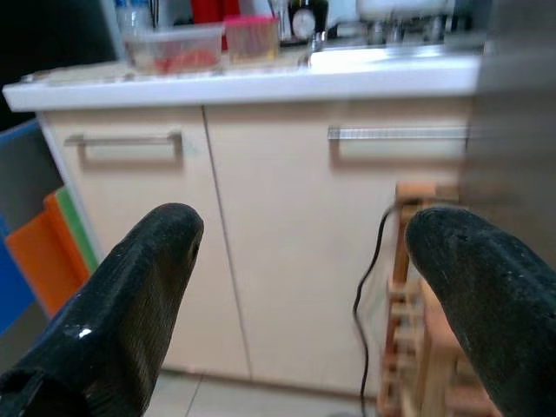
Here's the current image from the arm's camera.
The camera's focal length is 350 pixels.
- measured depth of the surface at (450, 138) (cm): 47.0
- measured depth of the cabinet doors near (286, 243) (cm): 62.5
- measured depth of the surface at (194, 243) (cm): 9.4
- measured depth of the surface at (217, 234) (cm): 65.0
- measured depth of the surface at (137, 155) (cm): 59.6
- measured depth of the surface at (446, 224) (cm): 8.7
